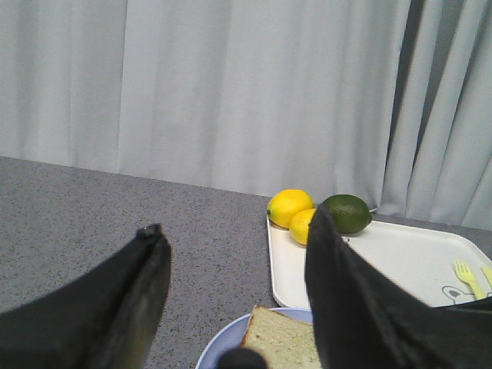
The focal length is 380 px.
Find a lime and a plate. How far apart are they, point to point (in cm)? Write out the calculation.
Lime: at (349, 209), depth ≈ 64.1 cm
Plate: at (227, 338), depth ≈ 38.0 cm
Difference in the image plane ≈ 21.7 cm
Depth difference = 64.1 − 38.0 = 26.1 cm
Total distance = √(difference in the image plane² + depth difference²) = √(21.7² + 26.1²) = 33.9 cm
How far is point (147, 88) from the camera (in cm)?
68.9
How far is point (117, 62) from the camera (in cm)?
67.3
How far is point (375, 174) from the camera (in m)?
0.732
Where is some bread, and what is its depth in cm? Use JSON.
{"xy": [282, 338], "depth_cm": 34.2}
